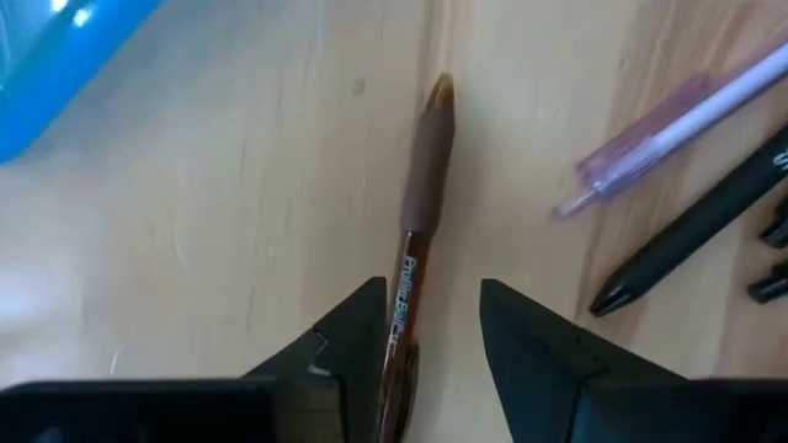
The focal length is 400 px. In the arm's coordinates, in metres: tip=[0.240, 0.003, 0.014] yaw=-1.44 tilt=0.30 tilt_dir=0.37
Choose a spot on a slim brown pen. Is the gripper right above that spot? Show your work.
Slim brown pen: at (419, 211)
Where the gripper would land: (433, 282)
Error right in the picture ≈ -0.005 m
Error up in the picture ≈ 0.023 m
Picture right, in the arm's axes = (cos(yaw), sin(yaw)) = (cos(-1.44), sin(-1.44)) = (0.130, -0.991)
Picture up, in the arm's axes = (-sin(yaw), cos(yaw)) = (0.991, 0.130)
Move = error right × picture right + error up × picture up = -0.005 × (0.130, -0.991) + 0.023 × (0.991, 0.130) = (0.022, 0.008) m
Target = tip + move = (0.240, 0.003) + (0.022, 0.008) = (0.262, 0.011) m
Distance to move = √(0.022² + 0.008²) = 0.023 m
Lined up (within 0.02 m)? 0.023 ≥ 0.02, so no
